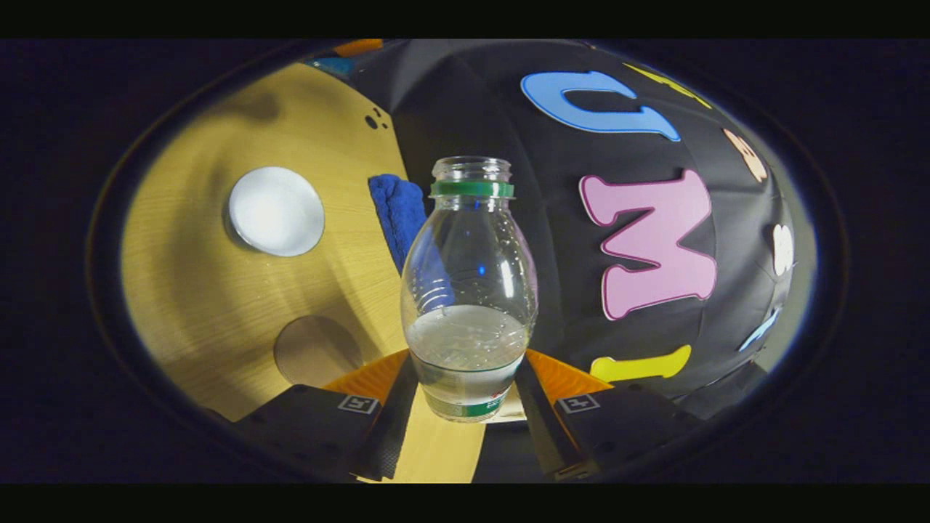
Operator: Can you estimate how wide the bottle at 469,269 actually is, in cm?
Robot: Probably around 5.8 cm.
